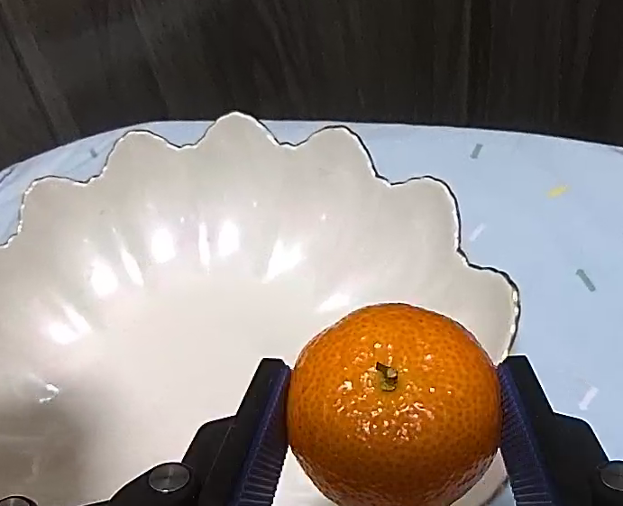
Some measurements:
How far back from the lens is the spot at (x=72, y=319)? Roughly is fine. 12 in
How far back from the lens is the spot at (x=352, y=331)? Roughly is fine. 4 in
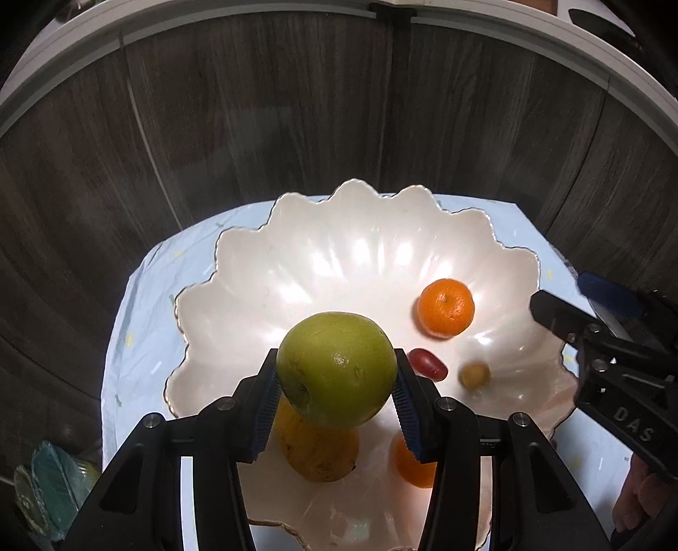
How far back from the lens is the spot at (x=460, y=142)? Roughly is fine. 14 in
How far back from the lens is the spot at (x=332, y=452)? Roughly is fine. 5 in
